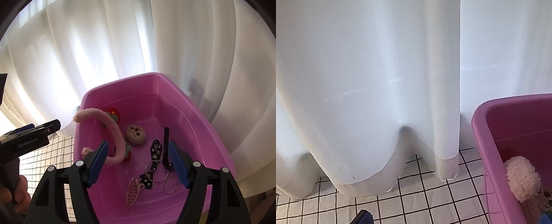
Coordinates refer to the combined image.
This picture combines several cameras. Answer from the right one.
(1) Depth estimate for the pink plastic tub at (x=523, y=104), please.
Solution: Somewhere near 25.0 cm.
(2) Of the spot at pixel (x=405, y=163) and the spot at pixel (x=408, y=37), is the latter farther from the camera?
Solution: no
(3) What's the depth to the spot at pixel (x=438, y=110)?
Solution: Looks like 28.2 cm.
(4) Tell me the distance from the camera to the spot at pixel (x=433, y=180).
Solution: Looks like 38.4 cm.
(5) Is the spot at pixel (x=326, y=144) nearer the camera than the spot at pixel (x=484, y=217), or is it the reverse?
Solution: It's the spot at pixel (x=326, y=144).
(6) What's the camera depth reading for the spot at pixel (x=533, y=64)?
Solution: It's roughly 27.3 cm from the lens.
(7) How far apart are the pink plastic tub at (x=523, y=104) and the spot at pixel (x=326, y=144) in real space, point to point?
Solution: Around 27.2 cm.
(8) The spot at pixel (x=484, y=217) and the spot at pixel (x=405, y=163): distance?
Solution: About 19.6 cm.
